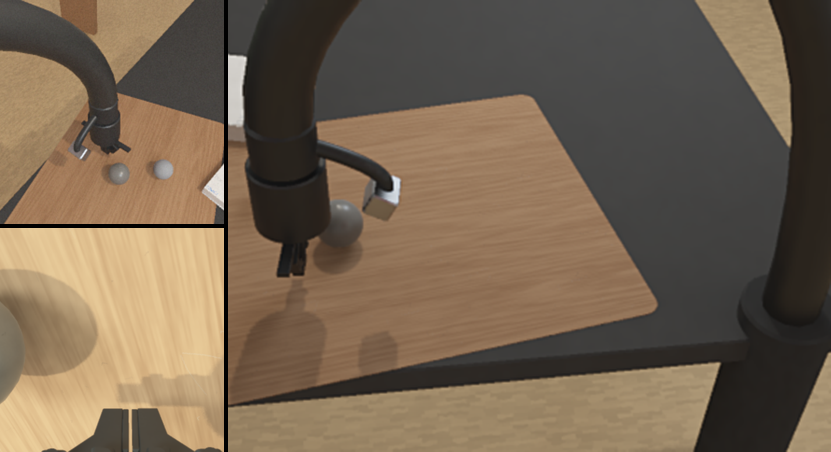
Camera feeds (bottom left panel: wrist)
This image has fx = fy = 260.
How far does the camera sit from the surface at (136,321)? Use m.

0.102 m

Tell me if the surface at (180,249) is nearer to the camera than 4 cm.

no

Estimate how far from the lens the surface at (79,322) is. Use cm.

10.4 cm

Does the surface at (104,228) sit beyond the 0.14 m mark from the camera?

no

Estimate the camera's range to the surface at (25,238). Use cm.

9.2 cm

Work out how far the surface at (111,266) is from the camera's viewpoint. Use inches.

3.7 in

